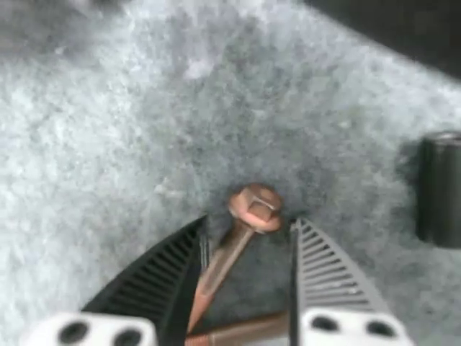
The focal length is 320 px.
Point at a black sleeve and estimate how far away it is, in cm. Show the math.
Position in the image: (439, 188)
Endpoints: (437, 132), (437, 246)
Size in the image = 246 - 132 = 114 px
Real size ~ 4.0 cm
Distance from the camera = focal length * real size / size in the image = 320 * 4.0 / 114 = 11.2 cm
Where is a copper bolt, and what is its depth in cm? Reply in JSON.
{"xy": [230, 253], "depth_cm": 13.0}
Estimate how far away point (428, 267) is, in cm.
12.7
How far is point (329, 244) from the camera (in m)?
0.106
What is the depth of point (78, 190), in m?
0.147
